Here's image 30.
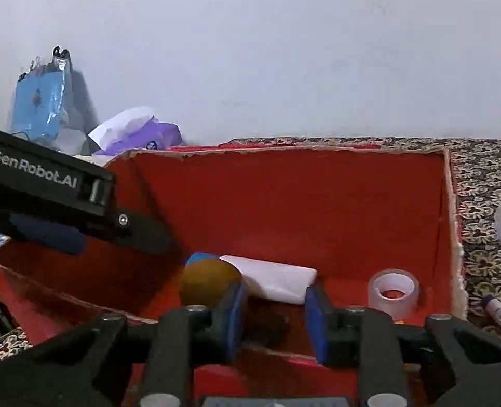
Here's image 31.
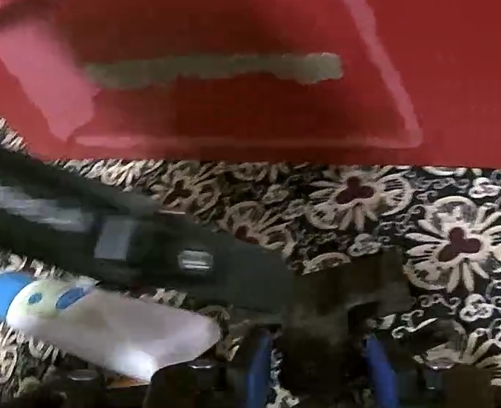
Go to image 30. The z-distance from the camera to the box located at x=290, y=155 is 30.1 cm.
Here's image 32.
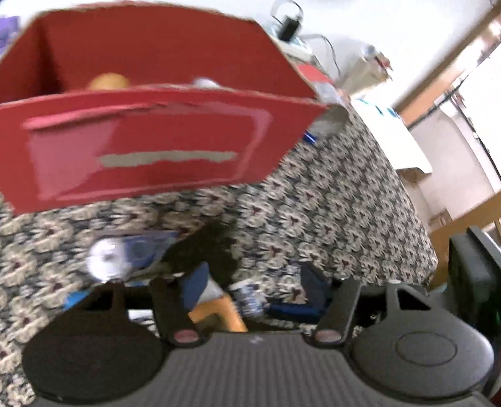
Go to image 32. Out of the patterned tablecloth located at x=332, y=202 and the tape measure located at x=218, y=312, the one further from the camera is the patterned tablecloth.
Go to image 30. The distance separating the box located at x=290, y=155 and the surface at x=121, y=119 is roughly 50.0 cm.
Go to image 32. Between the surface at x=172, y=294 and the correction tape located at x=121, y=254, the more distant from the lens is the correction tape located at x=121, y=254.
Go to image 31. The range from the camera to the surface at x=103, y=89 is 24.2 cm.
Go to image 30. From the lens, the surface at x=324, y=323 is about 9.6 cm away.
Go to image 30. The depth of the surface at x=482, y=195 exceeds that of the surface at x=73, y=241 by 17.0 cm.
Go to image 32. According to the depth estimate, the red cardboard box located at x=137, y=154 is 16.8 cm from the camera.
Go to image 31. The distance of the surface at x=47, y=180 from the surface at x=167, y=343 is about 10.8 cm.
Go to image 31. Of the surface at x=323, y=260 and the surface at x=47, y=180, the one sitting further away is the surface at x=323, y=260.
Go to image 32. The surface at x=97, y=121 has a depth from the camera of 12.3 cm.
